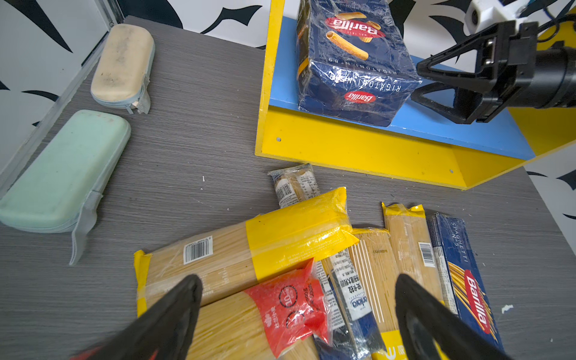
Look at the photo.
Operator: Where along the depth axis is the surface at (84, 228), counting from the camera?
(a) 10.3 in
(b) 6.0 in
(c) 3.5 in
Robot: (a)
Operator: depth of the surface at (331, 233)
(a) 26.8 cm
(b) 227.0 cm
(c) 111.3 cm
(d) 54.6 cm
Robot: (a)
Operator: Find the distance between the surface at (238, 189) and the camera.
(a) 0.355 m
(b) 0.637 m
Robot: (a)
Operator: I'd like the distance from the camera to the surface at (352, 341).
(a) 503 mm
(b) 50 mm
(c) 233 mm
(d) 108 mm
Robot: (c)
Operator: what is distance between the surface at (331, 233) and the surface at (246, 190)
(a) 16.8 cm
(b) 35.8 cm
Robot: (a)
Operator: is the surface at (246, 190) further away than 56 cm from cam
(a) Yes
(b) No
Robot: (b)
